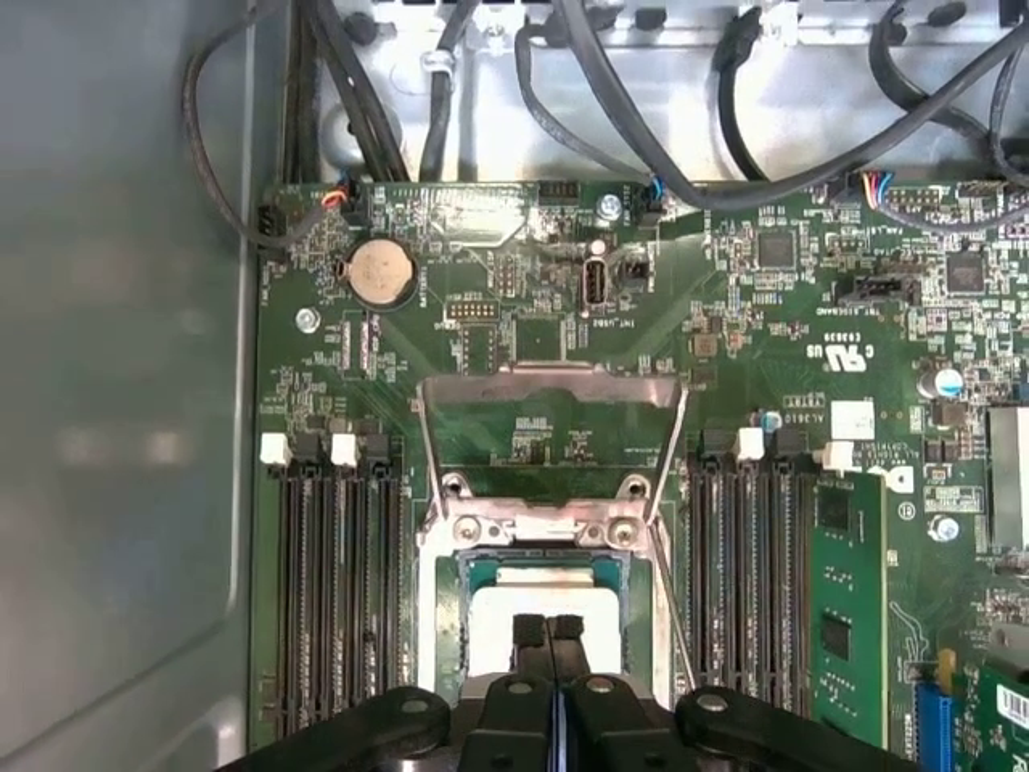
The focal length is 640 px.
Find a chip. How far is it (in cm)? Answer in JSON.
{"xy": [967, 269], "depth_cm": 19.5}
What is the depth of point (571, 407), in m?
0.195
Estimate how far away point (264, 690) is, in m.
0.193
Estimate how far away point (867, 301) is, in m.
0.195
